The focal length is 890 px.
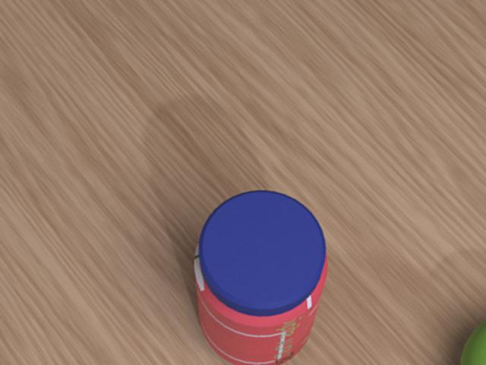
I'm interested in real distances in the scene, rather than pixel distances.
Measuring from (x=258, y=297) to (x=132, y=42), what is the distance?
242 millimetres

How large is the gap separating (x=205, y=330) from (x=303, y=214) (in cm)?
9.8

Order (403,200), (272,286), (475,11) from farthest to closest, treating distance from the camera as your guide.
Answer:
(475,11) → (403,200) → (272,286)

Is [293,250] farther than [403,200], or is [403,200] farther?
[403,200]

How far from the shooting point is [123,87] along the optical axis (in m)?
0.559

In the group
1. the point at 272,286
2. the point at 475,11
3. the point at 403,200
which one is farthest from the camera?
the point at 475,11

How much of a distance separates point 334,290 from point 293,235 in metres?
0.109

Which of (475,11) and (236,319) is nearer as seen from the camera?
(236,319)

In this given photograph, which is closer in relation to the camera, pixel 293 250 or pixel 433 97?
pixel 293 250

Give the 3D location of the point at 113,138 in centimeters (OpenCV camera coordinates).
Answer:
(-7.9, -2.7, 54.3)

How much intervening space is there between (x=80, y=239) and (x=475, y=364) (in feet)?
0.746

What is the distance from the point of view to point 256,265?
397 millimetres

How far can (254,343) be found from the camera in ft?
1.413

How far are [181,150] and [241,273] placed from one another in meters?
0.160

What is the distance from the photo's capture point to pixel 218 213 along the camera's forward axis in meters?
0.408

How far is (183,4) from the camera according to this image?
0.587 metres

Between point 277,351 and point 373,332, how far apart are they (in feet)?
0.227

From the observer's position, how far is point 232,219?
40.7cm

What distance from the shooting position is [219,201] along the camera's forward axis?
1.723ft

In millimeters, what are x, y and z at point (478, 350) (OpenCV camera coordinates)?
(116, 83, 441)

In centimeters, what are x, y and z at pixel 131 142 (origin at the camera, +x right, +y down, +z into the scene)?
(-6.7, -2.4, 54.2)

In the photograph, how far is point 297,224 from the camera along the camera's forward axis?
406 millimetres

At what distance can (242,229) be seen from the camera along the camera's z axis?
40.5cm
